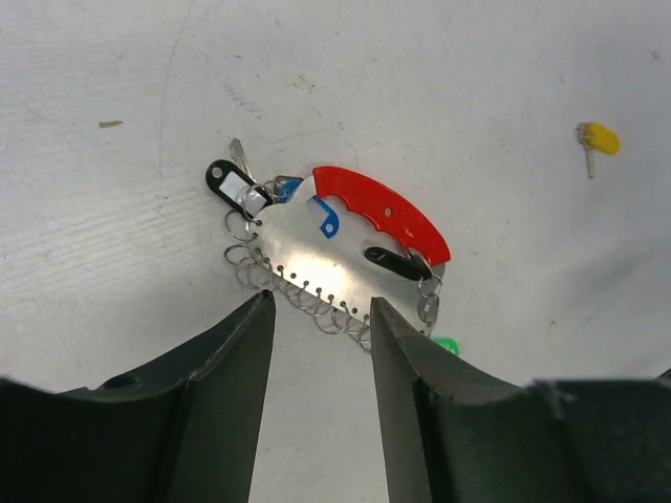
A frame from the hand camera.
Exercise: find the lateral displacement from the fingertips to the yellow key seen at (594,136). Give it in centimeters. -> right: 24.8
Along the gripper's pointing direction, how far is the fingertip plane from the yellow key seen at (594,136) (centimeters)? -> 25.3
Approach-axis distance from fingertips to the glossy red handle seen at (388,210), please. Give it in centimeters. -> 12.5
